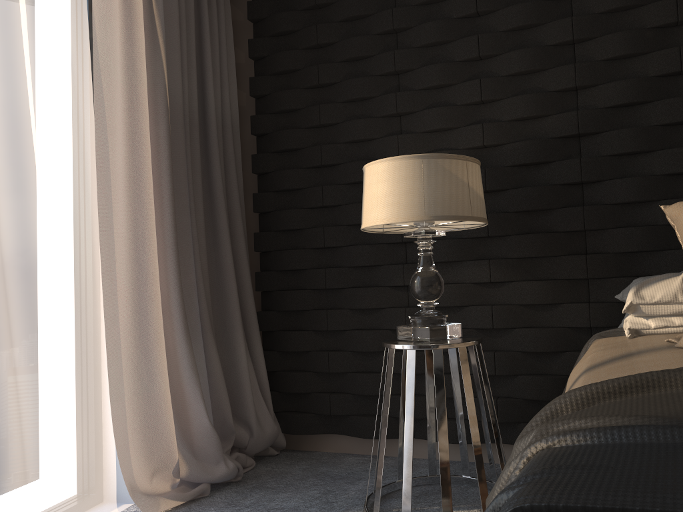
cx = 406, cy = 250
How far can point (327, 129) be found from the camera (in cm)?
288

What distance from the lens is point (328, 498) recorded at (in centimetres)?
225

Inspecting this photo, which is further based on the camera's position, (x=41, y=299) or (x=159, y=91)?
(x=159, y=91)

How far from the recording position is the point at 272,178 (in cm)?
295

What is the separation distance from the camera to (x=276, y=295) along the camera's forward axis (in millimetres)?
2915

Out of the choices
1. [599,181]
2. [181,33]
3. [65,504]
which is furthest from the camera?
[181,33]

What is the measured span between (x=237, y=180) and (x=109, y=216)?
0.87m

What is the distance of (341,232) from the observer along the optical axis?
2804 mm

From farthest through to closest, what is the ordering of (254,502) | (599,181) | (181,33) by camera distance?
(181,33) → (599,181) → (254,502)

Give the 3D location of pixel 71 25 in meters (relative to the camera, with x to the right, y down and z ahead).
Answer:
(-1.16, -0.78, 2.03)

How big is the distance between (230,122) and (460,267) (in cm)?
137

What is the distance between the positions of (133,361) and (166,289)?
29 centimetres

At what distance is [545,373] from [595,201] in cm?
75

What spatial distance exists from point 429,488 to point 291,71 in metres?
2.05

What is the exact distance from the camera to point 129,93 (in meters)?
2.24

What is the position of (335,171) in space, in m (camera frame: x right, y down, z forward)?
(-0.34, -0.38, 2.85)

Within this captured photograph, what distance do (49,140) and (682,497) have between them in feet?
6.76

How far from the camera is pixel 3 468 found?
1.65 m

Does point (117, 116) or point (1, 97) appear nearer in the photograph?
point (1, 97)

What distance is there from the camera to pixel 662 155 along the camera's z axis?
7.62ft

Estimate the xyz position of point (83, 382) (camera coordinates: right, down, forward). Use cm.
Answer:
(-110, 45, 200)

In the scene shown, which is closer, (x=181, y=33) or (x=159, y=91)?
(x=159, y=91)

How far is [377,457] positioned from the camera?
2.19 m
